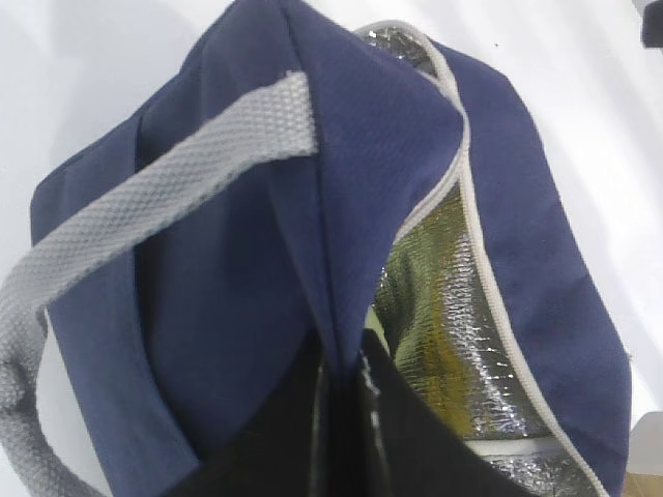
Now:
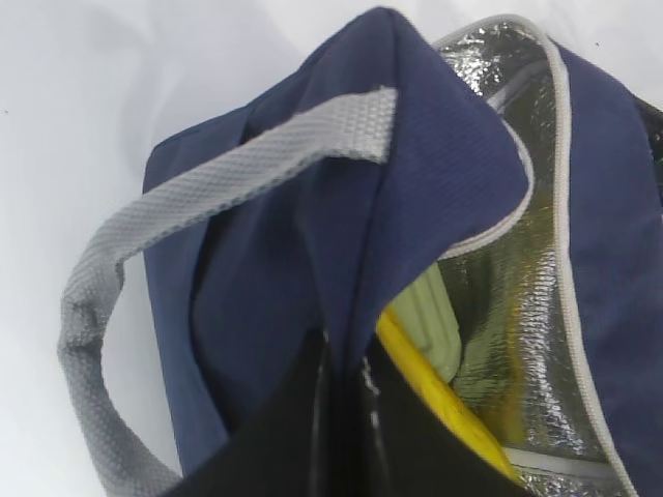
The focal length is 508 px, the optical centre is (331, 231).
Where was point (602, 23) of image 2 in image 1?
[496, 21]
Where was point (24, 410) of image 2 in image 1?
out of view
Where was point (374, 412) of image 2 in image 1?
on the gripper
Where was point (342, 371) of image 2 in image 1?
on the gripper
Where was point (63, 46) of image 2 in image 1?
out of view
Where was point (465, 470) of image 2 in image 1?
on the gripper
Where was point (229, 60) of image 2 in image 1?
[75, 88]
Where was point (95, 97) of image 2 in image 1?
out of view
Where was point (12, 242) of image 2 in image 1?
out of view
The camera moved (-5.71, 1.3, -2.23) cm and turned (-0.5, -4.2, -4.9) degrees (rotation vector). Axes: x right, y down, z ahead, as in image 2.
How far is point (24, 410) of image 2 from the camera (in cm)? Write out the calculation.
Match in image 1: out of view, so can't triangulate
Estimated depth ≈ 26.7 cm
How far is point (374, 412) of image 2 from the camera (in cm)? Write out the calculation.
Match in image 1: it moves with the camera, so can't triangulate
Estimated depth ≈ 8.2 cm
